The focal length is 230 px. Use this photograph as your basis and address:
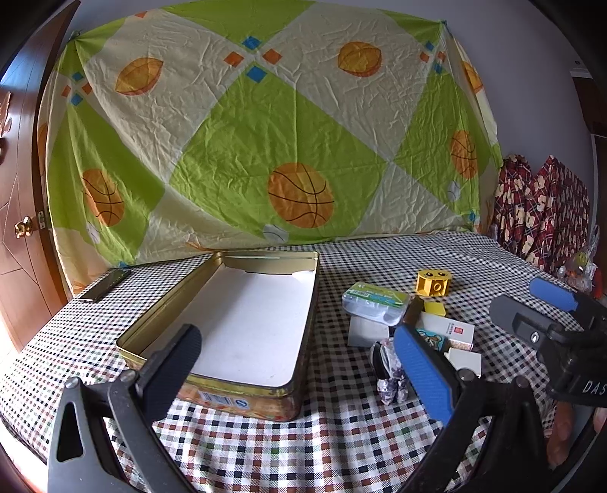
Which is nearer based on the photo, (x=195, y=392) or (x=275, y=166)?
(x=195, y=392)

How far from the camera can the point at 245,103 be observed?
16.51 inches

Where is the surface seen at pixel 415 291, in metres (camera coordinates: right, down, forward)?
(0.196, 0.053, 0.343)

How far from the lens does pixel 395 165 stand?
1.722 ft

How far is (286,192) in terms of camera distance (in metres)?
0.51

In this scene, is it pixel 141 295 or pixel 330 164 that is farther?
pixel 330 164

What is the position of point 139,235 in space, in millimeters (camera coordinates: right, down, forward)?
(-393, -59, 481)

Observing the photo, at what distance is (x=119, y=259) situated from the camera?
0.49 m

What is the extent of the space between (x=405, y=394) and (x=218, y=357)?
19.2 centimetres

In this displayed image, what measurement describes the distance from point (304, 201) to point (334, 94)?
279 mm

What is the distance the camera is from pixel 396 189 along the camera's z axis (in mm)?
548

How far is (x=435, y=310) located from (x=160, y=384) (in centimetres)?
29.4

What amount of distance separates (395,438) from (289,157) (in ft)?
1.70

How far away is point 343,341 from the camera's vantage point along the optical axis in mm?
258

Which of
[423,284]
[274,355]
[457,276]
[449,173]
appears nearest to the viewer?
[274,355]

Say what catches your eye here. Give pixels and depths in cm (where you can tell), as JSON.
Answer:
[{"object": "basketball-print sheet", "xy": [266, 152], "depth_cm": 46.8}, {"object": "wooden door", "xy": [19, 212]}, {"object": "open gold tin", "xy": [213, 357], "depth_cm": 22.8}]

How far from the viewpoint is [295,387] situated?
6.18 inches

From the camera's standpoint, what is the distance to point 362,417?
15.9cm
